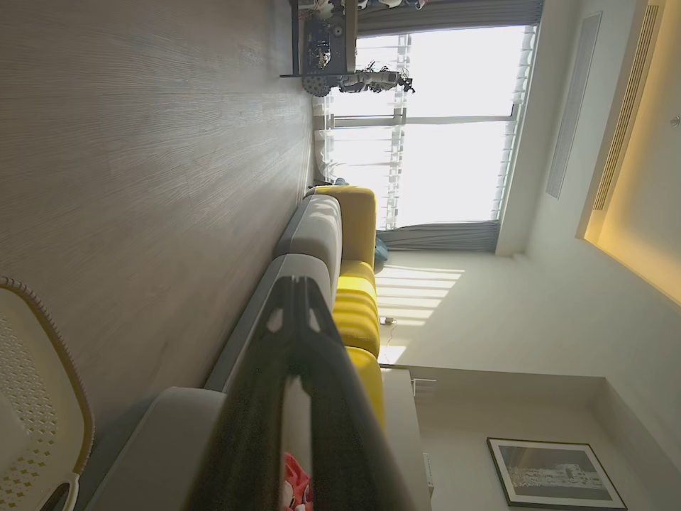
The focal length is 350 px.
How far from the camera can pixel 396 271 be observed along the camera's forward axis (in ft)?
12.640

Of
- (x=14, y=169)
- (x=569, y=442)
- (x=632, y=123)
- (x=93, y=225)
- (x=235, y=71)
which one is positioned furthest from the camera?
(x=632, y=123)

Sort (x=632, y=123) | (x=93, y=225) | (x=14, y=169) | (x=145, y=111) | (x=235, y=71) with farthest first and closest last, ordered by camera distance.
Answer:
1. (x=632, y=123)
2. (x=235, y=71)
3. (x=145, y=111)
4. (x=93, y=225)
5. (x=14, y=169)

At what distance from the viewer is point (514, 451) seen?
91.84 inches

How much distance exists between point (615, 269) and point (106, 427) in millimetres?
3672

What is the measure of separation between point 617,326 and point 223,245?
3245mm

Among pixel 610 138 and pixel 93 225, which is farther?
pixel 610 138

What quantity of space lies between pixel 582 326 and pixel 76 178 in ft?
12.505

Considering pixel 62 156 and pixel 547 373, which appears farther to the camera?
pixel 547 373

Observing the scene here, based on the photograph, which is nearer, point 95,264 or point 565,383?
point 95,264

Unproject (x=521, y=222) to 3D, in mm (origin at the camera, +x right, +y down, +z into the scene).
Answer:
(2122, -393, 4291)

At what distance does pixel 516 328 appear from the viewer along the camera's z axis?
3.084 meters

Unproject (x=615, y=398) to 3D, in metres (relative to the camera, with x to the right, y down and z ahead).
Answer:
(1.918, 1.002, 2.574)

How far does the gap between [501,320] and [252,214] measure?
2.490 metres

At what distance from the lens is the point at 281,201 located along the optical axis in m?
2.254

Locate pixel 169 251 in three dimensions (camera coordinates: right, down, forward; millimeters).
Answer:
(-461, -10, 889)

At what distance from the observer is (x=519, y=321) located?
3.191m

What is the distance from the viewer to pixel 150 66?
0.773 m

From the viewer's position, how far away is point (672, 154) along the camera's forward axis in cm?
269.1

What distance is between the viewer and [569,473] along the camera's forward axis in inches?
88.04

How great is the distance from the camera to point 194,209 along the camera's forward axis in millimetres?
1026

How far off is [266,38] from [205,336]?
5.172ft

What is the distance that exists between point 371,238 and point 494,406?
5.269 ft
